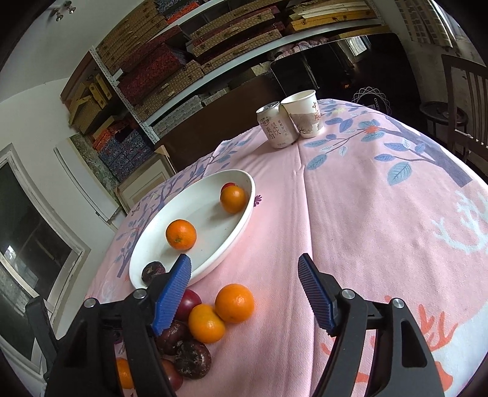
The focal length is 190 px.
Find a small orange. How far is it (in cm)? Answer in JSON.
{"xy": [180, 232], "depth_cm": 24.8}
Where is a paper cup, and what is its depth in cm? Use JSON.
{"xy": [302, 105], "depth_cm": 29.1}
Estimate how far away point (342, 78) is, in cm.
173.2
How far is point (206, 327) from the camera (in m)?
0.137
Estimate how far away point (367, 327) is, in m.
0.057
